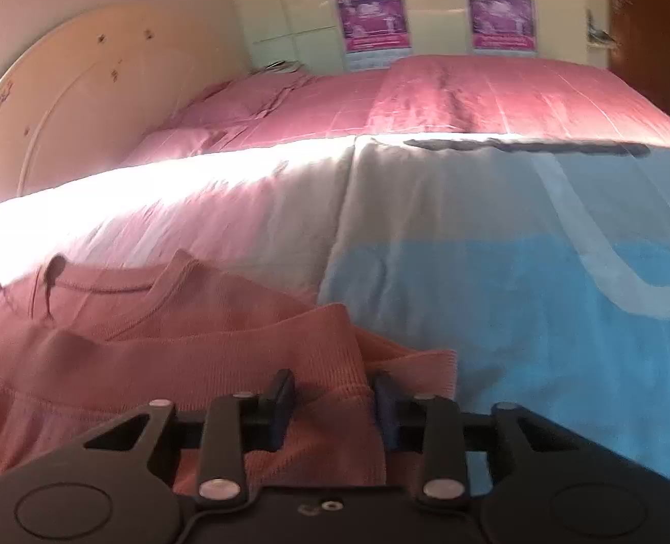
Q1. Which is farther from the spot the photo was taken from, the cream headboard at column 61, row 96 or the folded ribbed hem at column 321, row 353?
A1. the cream headboard

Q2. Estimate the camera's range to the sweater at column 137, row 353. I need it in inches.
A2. roughly 6.3 inches

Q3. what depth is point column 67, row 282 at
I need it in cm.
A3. roughly 28.5 centimetres

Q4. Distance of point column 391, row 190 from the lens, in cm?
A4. roughly 27.7 centimetres

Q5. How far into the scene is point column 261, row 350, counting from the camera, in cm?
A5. roughly 15.3 centimetres

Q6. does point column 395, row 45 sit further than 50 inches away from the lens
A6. yes

